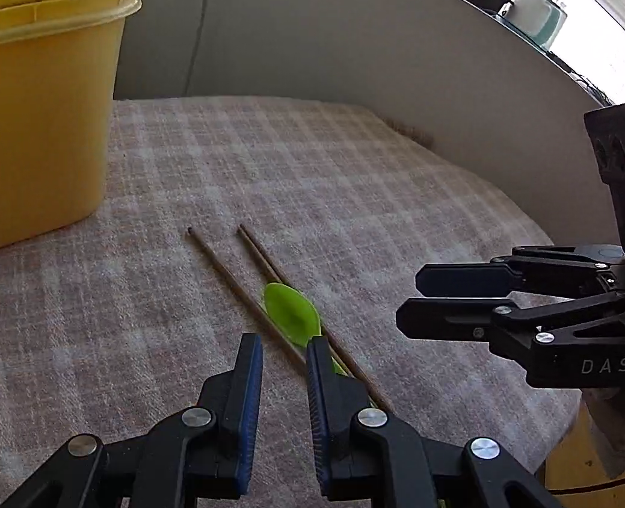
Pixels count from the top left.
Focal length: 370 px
**Which sits further from the lens, the spot at column 12, row 374 or the spot at column 575, row 396? Tell me briefly.**
The spot at column 575, row 396.

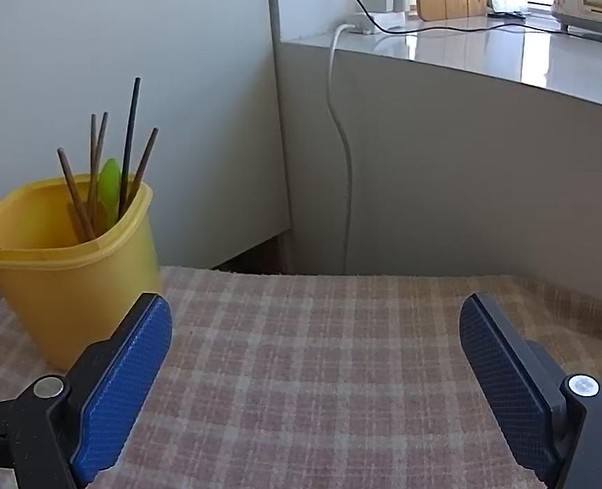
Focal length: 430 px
**Which sits further from the lens, the spot at column 405, row 213 or the spot at column 481, row 125? Tell me briefly.**
The spot at column 405, row 213.

